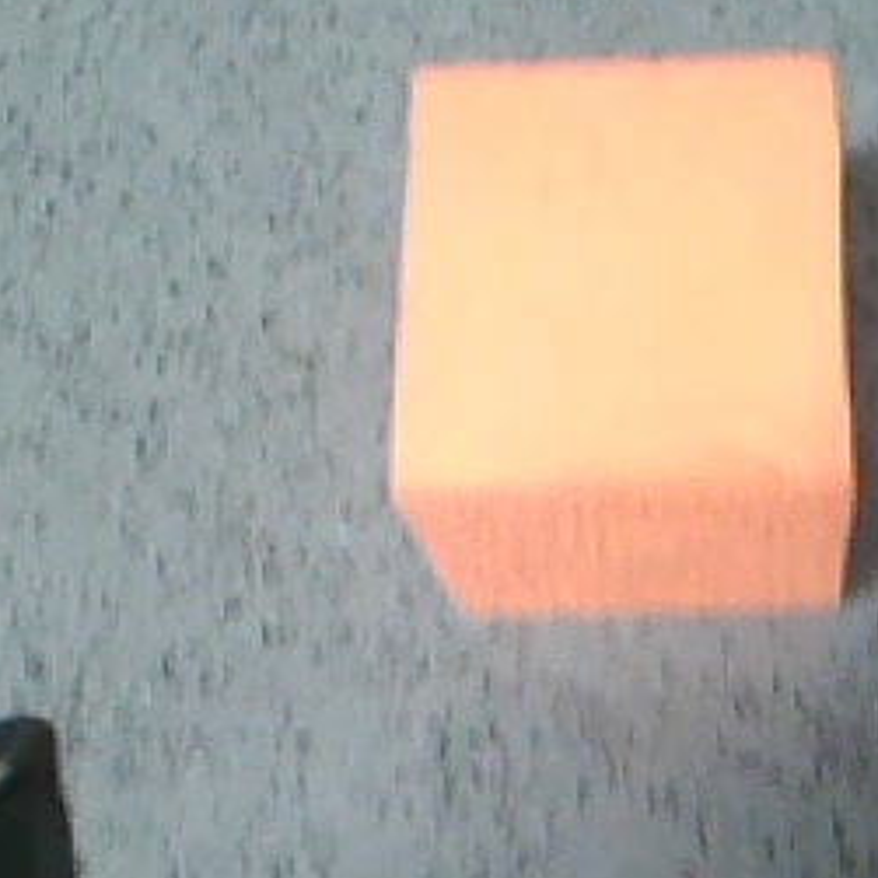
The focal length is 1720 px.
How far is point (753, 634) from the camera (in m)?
0.271
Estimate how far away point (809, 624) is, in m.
0.271
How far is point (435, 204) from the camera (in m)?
0.237
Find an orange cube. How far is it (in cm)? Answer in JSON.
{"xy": [620, 386], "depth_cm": 22.4}
